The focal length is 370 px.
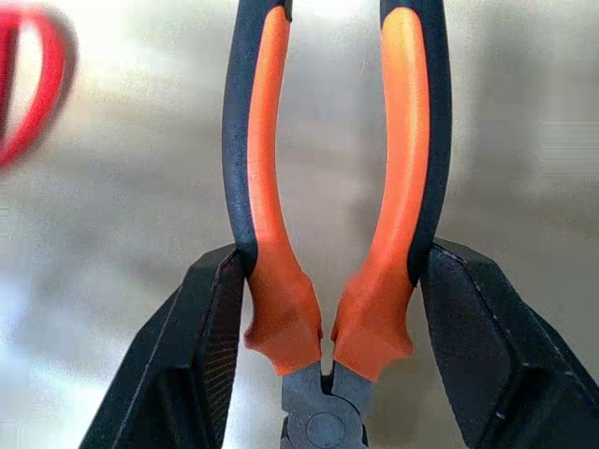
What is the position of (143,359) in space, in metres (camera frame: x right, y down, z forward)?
(-0.025, 0.023, 0.061)

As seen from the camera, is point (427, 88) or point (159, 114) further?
point (159, 114)

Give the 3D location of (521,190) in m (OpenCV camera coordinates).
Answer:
(0.079, -0.011, 0.128)

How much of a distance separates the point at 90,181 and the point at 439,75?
0.490ft

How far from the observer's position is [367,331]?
88mm

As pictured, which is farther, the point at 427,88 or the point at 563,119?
the point at 563,119

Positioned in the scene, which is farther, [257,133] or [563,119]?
[563,119]

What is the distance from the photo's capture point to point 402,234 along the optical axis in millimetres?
82

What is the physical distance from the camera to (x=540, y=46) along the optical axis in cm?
13.5

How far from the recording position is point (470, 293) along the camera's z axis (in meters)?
0.071

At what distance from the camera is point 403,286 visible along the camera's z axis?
0.279 ft

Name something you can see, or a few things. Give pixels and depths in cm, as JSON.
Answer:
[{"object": "pliers", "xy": [404, 168], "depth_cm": 8.0}]

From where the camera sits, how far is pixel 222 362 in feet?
0.240

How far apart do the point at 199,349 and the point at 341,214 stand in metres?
0.086

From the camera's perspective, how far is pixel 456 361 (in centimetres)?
7.7

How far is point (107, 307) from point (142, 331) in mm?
103

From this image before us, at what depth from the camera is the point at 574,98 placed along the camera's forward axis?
0.131 m

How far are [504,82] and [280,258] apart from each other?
0.111 meters
